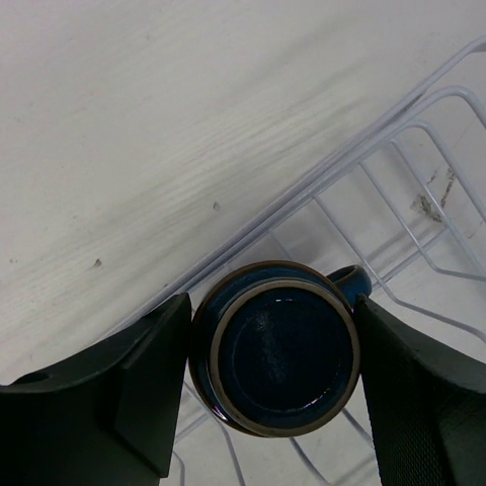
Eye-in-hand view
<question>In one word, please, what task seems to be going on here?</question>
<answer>Grasping</answer>
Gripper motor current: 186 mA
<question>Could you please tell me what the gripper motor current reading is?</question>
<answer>186 mA</answer>
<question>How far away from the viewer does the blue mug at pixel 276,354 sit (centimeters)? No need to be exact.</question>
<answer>13 cm</answer>
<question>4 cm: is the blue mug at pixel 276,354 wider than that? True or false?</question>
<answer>true</answer>
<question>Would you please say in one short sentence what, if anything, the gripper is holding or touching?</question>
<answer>The gripper is holding a dark blue mug with a brown rim.</answer>
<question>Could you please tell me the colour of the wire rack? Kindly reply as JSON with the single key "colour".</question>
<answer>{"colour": "white"}</answer>
